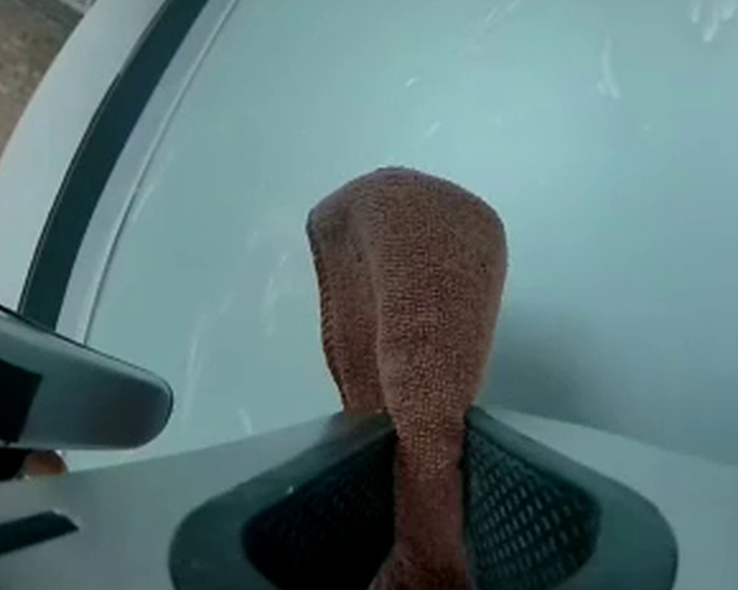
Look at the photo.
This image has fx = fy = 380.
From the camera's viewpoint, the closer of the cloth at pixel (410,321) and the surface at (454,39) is the cloth at pixel (410,321).
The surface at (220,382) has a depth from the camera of 26.3 centimeters.
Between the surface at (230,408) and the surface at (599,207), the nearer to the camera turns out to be the surface at (599,207).
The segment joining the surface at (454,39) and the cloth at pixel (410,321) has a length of 18.5 centimeters.
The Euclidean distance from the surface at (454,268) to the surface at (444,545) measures 8.0 centimeters.
